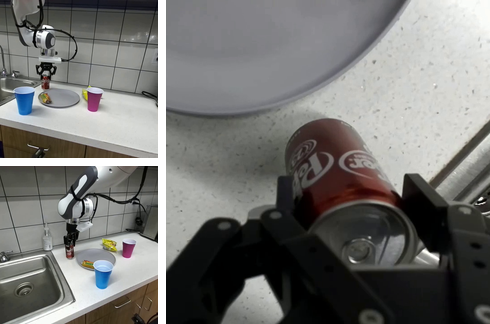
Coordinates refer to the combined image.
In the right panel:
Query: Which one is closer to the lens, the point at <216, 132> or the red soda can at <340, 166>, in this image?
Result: the red soda can at <340, 166>
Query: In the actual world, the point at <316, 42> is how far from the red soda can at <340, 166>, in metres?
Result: 0.096 meters
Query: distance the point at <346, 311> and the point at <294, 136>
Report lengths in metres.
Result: 0.150 meters
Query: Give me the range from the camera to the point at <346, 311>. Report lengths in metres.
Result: 0.071 meters
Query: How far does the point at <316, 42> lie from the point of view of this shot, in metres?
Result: 0.212 meters
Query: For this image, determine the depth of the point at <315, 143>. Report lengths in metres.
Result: 0.186 meters
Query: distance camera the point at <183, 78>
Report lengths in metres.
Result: 0.208 meters
